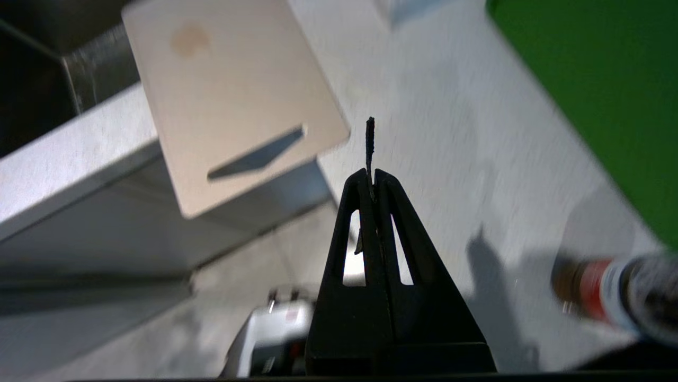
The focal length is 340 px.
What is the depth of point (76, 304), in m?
0.85
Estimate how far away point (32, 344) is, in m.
0.92
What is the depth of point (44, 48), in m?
0.82
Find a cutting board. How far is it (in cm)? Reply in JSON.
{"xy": [248, 118], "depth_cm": 46.9}
